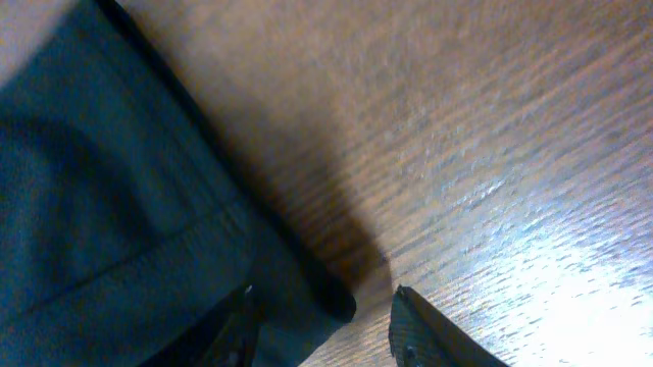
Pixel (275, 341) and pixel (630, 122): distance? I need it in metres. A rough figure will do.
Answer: I get 0.12m.
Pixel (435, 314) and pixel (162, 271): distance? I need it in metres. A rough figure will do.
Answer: I get 0.09m.
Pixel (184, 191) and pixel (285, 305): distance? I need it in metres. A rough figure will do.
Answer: I get 0.05m.
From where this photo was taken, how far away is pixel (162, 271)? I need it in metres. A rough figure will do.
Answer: Roughly 0.11m from the viewpoint.
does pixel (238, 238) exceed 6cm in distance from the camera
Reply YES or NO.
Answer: YES.
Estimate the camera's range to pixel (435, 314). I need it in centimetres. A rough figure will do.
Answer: Close to 7cm.
